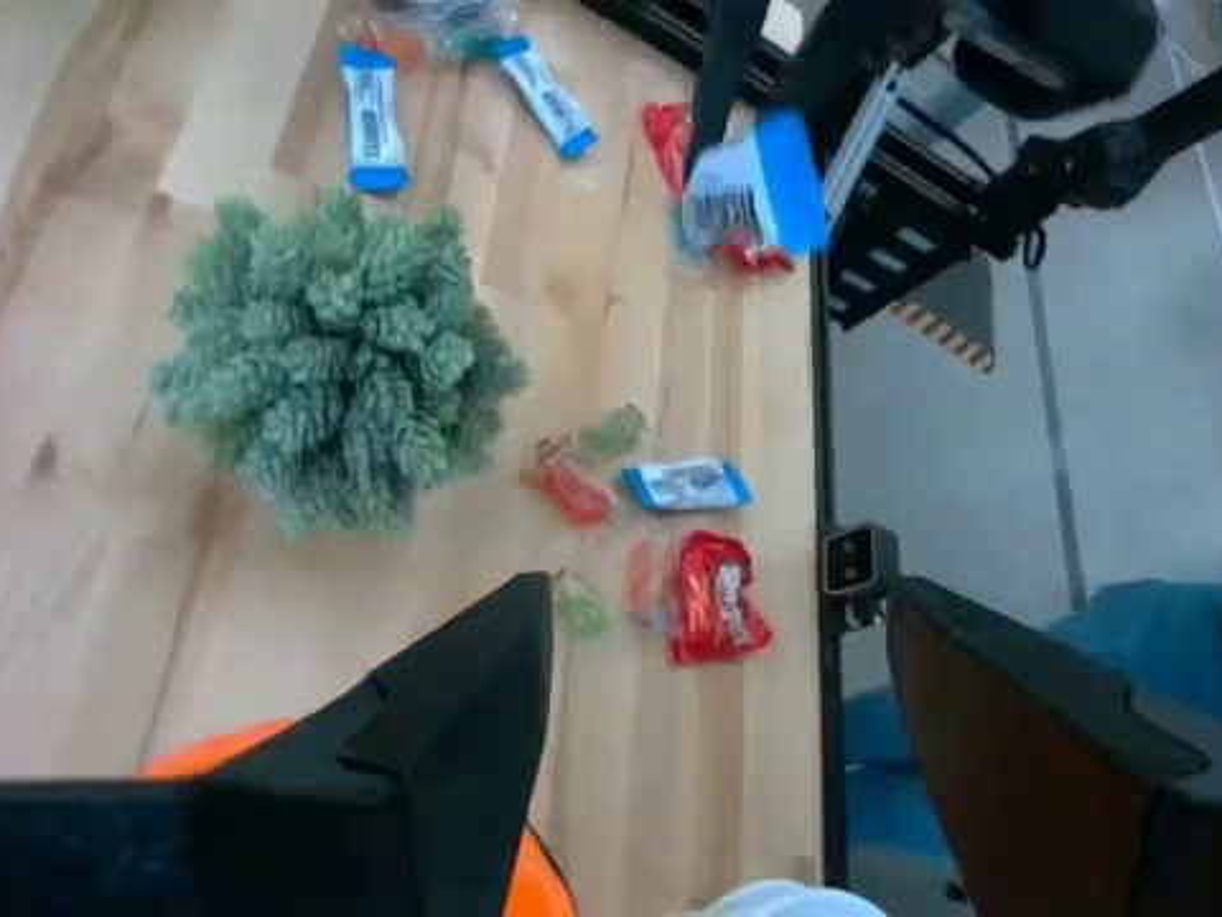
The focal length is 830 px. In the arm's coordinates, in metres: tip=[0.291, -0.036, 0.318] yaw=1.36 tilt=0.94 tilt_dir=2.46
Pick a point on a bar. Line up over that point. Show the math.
Bar: pixel (749, 189)
Spot straight below the gripper: (281, 792)
Error right in the picture ~ 0.045 m
Error up in the picture ~ 0.132 m
Picture right, in the arm's axes = (cos(yaw), sin(yaw)) = (cos(1.36), sin(1.36)) = (0.209, 0.978)
Picture up, in the arm's axes = (-sin(yaw), cos(yaw)) = (-0.978, 0.209)
Move = error right * picture right + error up * picture up = 0.045 * (0.209, 0.978) + 0.132 * (-0.978, 0.209) = (-0.120, 0.072) m
New position = tip + move = (0.291, -0.036) + (-0.120, 0.072) = (0.171, 0.036) m
Distance to move = sqrt((-0.120)**2 + 0.072**2) = 0.140 m
Lined up to begin with (within 0.02 m)? 0.140 >= 0.02, so no
